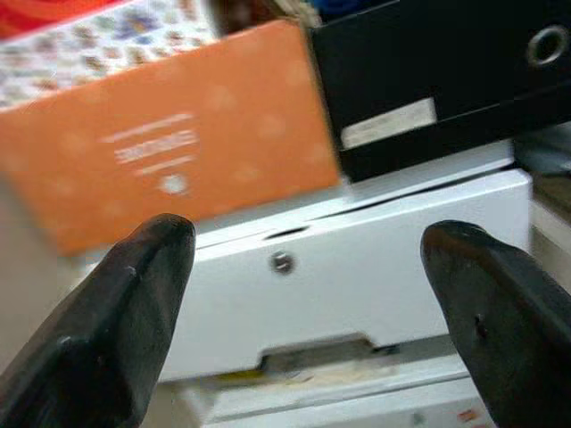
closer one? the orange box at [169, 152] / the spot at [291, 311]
The orange box at [169, 152]
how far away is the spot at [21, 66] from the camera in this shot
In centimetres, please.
Approximately 29.8 centimetres
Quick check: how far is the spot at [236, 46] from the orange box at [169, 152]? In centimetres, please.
Approximately 10.0 centimetres
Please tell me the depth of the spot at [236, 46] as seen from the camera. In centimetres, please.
Approximately 26.1 centimetres
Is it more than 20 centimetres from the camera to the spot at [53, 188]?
Yes
